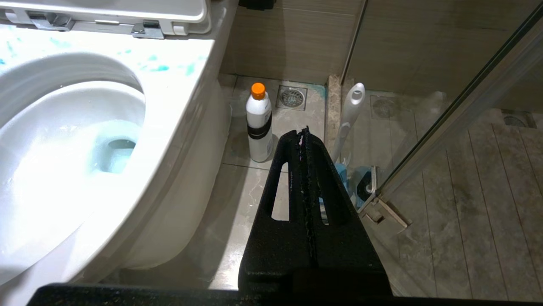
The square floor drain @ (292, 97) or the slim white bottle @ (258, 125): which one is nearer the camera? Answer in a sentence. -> Looking at the square floor drain @ (292, 97) and the slim white bottle @ (258, 125), what sits nearer the lens is the slim white bottle.
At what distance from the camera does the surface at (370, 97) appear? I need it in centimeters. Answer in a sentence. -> The depth of the surface at (370, 97) is 92.6 centimeters.
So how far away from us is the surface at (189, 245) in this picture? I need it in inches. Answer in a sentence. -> The range from the camera to the surface at (189, 245) is 27.9 inches.
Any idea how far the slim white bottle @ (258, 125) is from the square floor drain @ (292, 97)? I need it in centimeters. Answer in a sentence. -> As the crow flies, the slim white bottle @ (258, 125) to the square floor drain @ (292, 97) is 33.6 centimeters.
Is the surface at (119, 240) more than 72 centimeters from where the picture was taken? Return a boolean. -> false
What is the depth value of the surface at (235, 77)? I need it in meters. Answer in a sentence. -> In this image, the depth of the surface at (235, 77) is roughly 1.026 meters.
